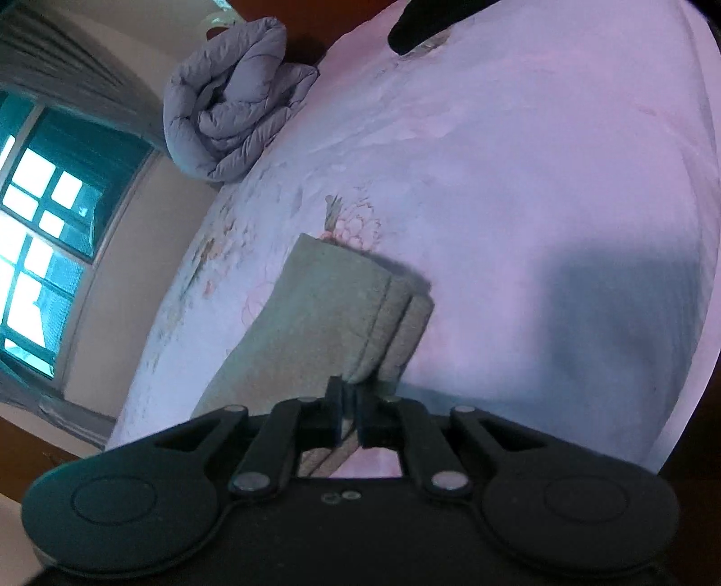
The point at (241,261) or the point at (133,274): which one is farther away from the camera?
The point at (133,274).
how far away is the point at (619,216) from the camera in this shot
About 9.4 centimeters.
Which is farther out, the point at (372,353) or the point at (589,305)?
The point at (372,353).
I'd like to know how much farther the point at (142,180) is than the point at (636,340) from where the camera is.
About 137.7 centimeters.
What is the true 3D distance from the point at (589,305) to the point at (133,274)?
About 194.2 centimeters.
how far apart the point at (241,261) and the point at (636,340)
About 41.8 centimeters.
